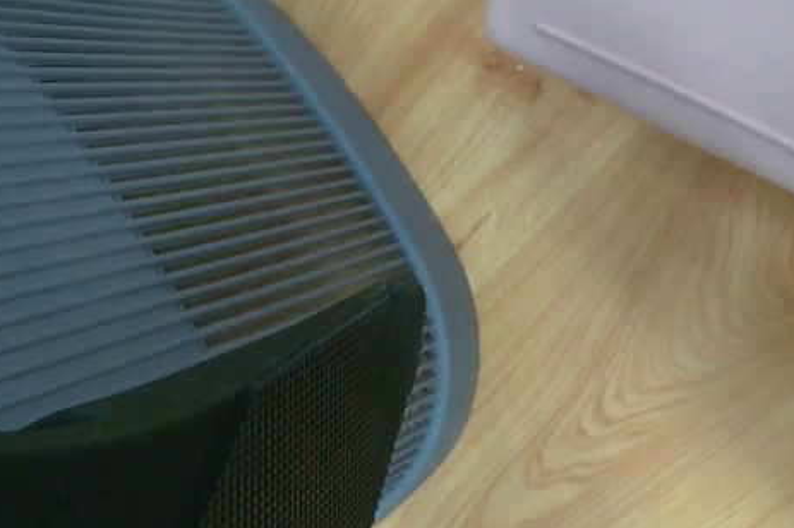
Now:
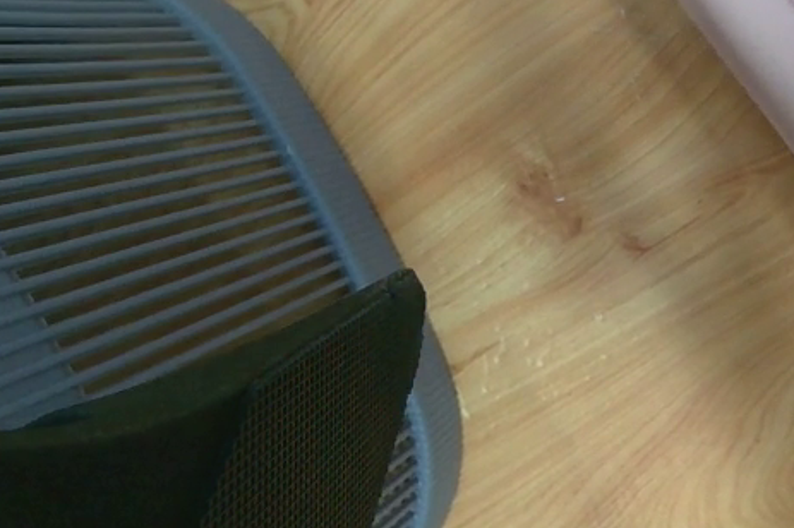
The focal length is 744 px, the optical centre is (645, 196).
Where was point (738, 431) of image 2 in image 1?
[712, 241]
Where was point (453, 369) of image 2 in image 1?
[457, 248]
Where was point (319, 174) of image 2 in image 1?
[318, 86]
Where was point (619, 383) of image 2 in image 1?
[600, 222]
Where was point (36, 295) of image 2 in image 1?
[80, 130]
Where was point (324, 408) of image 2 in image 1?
on the gripper
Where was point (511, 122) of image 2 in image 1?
[469, 11]
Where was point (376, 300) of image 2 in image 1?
on the gripper
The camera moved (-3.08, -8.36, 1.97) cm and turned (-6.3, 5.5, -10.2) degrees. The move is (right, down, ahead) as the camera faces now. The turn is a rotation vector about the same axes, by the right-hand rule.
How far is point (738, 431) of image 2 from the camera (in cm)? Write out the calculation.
In image 1: (712, 241)
Lens distortion: small
Without the rotation = (712, 241) rotated by (6.3, -5.5, 10.2) degrees = (639, 164)
Disparity in y = 164 - 431 = -267 px
Pixels from centre = 164 - 196 = -32 px
Depth = (focal length * move down - pixels from centre * move ahead) / disparity = (744 * (-8.36) - (-32) * 1.97) / (-267) = (-6219.84 - (-63.04)) / (-267) = -6156.8 / (-267) = 23.1 cm
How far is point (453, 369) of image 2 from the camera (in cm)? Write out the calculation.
In image 1: (457, 248)
Lens distortion: small
Without the rotation = (457, 248) rotated by (6.3, -5.5, 10.2) degrees = (380, 125)
Disparity in y = 125 - 369 = -244 px
Pixels from centre = 125 - 196 = -71 px
Depth = (focal length * move down - pixels from centre * move ahead) / disparity = (744 * (-8.36) - (-71) * 1.97) / (-244) = (-6219.84 - (-139.87)) / (-244) = -6079.97 / (-244) = 24.9 cm
